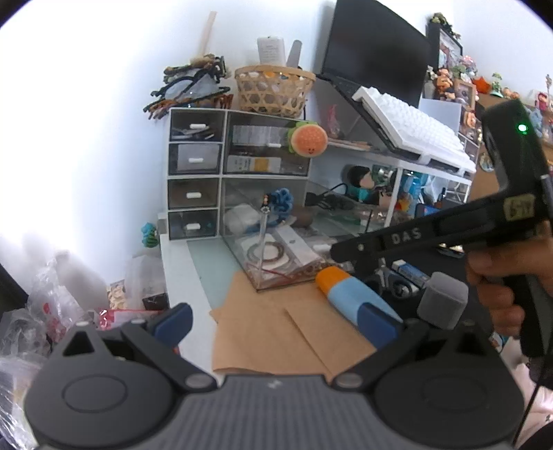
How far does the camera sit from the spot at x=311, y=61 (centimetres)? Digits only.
43.2

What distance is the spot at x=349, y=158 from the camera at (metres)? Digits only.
0.584

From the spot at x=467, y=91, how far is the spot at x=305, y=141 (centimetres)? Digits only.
64.3

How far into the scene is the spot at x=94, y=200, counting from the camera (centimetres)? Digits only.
37.9

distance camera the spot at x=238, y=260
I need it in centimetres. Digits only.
30.1

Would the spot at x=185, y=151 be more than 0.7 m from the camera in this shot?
No.

